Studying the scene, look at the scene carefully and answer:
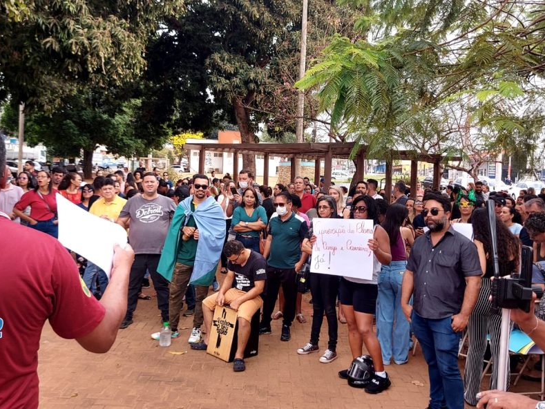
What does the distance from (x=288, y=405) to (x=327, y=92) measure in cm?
300

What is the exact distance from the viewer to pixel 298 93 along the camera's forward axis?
16.7 metres

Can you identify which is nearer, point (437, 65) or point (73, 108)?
point (437, 65)

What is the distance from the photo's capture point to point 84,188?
27.9 feet

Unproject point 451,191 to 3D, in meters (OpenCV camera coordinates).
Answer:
(4.63, -0.35, 12.42)

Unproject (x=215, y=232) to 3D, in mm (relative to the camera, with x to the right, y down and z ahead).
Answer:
(-761, 371, 6384)

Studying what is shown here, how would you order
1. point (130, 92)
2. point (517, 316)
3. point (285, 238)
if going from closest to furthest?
point (517, 316) → point (285, 238) → point (130, 92)

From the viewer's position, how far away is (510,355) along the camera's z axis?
199 inches

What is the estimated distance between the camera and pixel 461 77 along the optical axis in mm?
5307

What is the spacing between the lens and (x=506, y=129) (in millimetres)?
4949

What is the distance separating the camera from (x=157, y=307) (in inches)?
303

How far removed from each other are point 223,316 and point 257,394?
1.14 meters

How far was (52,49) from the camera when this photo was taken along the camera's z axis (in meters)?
11.7

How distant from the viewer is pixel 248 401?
4615mm

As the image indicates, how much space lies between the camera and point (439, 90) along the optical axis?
17.6 feet

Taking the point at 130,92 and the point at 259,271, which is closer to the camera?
the point at 259,271

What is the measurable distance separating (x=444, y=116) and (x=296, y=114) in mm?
11363

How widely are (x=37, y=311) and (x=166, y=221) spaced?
16.7 feet

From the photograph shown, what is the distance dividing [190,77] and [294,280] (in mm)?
14166

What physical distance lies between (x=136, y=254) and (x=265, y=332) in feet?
6.76

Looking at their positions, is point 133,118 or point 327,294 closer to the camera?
point 327,294

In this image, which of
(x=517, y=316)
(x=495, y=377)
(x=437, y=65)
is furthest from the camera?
(x=437, y=65)

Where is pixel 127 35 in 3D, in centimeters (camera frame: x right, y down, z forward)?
(-382, -445, 1268)
